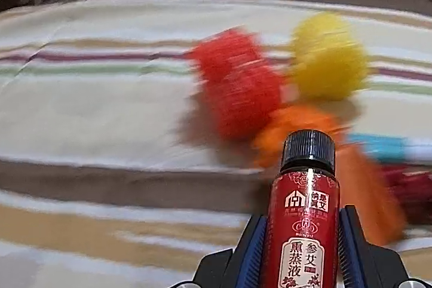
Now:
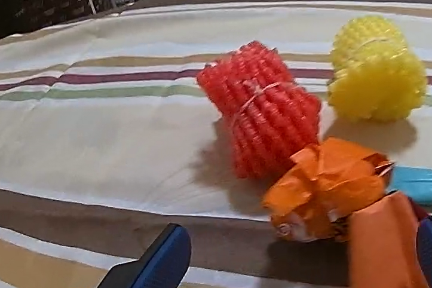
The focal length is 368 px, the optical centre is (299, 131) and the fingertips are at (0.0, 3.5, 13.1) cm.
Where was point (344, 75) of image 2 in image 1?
[306, 59]
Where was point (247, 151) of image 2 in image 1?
[229, 116]
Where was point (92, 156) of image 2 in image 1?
[78, 124]
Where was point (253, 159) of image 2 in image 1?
[234, 123]
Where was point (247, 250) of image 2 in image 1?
[232, 196]
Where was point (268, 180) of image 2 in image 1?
[242, 142]
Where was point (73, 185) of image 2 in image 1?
[63, 149]
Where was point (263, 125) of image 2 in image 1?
[242, 94]
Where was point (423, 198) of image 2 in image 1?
[368, 156]
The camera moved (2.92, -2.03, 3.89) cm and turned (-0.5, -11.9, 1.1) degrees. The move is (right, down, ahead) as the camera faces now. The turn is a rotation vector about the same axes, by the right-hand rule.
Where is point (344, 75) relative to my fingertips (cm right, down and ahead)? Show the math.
In image 1: (306, 59)
Lens distortion: small
With the camera's turn undone = (306, 59) rotated by (0.5, 11.9, -1.1) degrees = (382, 53)
Shift in x = 382 - 344 = 38 px
Pixels from centre = 382 - 299 = 83 px
Depth = (focal length × move right - pixels from centre × move ahead) / shift = (368 × 2.92 - 83 × 3.89) / 38 = (1074.56 - 322.87) / 38 = 751.69 / 38 = 19.8 cm
Right of the camera = (x - centre x) × depth / focal length = (344 - 299) × 19.8 / 368 = 2.4 cm
Down from the camera = (y - centre y) × depth / focal length = (75 - 131) × 19.8 / 368 = -3.0 cm
Offset = (right, down, depth) - fingertips = (2.4, -3.0, 19.8) - (0.0, 3.5, 13.1) = (2.4, -6.5, 6.7) cm
Would closing now pinch that exact spot? no
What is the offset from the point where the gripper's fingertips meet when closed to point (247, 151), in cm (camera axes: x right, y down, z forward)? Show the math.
In image 1: (229, 116)
Lens distortion: small
With the camera's turn undone = (229, 116) rotated by (0.5, 11.9, -1.1) degrees = (306, 114)
Shift in x = 306 - 247 = 59 px
Pixels from centre = 306 - 299 = 7 px
Depth = (focal length × move right - pixels from centre × move ahead) / shift = (368 × 2.92 - 7 × 3.89) / 59 = (1074.56 - 27.23) / 59 = 1047.33 / 59 = 17.8 cm
Right of the camera = (x - centre x) × depth / focal length = (247 - 299) × 17.8 / 368 = -2.5 cm
Down from the camera = (y - centre y) × depth / focal length = (151 - 131) × 17.8 / 368 = 1.0 cm
Offset = (right, down, depth) - fingertips = (-2.5, 1.0, 17.8) - (0.0, 3.5, 13.1) = (-2.5, -2.5, 4.7) cm
Would closing now pinch that exact spot? no
